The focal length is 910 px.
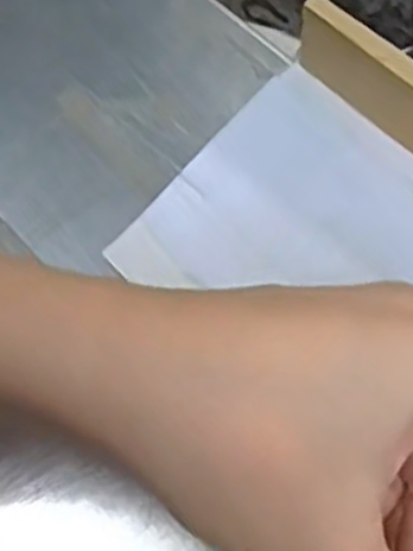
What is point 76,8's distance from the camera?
0.355m

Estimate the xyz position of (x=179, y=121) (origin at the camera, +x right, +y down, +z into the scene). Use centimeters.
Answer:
(-1.0, -5.7, 33.3)

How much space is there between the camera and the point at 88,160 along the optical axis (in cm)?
32.5

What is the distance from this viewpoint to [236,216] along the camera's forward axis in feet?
0.974

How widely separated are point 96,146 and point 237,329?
0.150 meters

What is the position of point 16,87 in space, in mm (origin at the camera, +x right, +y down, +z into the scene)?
(-72, -71, 337)

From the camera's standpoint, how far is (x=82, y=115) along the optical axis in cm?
33.3

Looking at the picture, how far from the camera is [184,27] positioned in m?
0.344

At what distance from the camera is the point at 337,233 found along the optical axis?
29.0 cm

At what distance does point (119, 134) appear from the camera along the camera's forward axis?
33.0 centimetres

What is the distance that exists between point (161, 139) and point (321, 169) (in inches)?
2.67

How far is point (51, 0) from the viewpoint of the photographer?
1.171 ft

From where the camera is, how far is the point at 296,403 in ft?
0.624

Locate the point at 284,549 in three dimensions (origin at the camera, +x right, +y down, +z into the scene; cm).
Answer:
(1.6, 5.5, 19.6)
